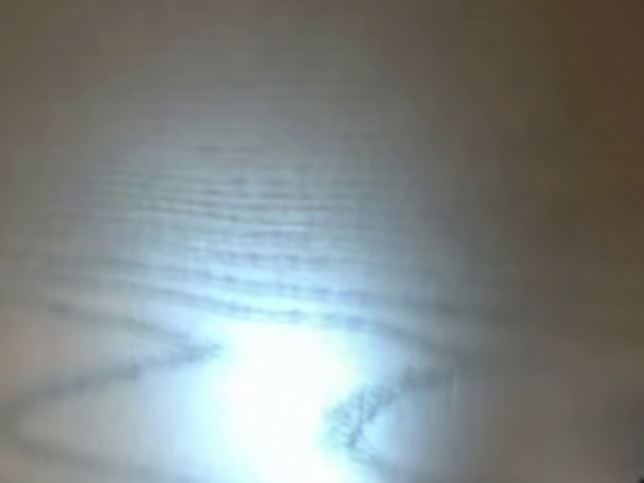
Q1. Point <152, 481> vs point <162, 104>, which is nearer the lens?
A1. Point <162, 104>

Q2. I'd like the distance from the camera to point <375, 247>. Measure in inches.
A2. 10.9 inches

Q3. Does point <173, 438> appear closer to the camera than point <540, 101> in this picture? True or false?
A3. False

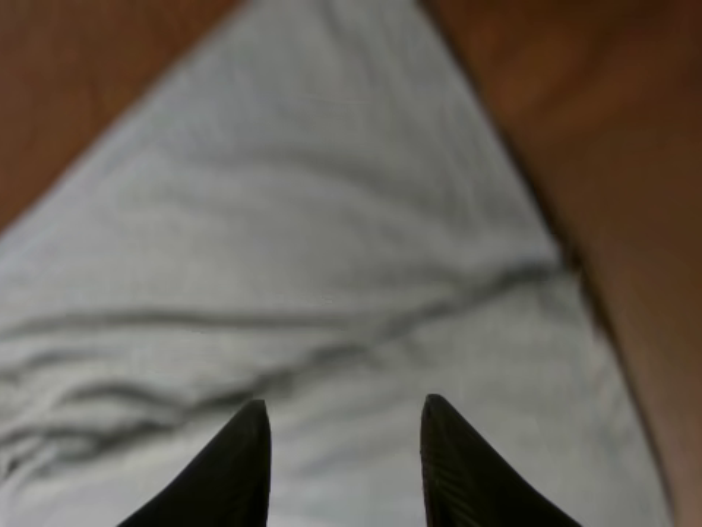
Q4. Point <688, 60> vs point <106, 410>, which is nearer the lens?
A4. Point <688, 60>

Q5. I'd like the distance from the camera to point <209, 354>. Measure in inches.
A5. 10.8 inches

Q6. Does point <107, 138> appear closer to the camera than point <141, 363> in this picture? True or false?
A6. True

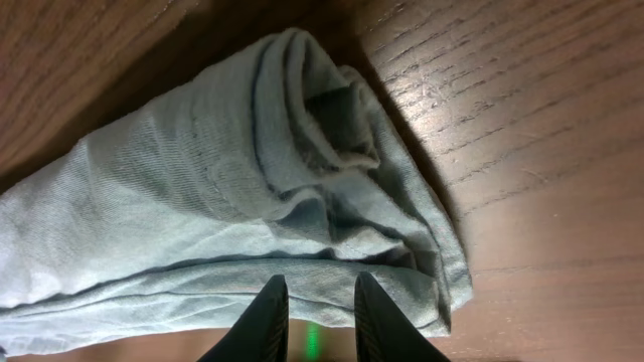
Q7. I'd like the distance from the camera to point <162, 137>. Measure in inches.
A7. 3.1 inches

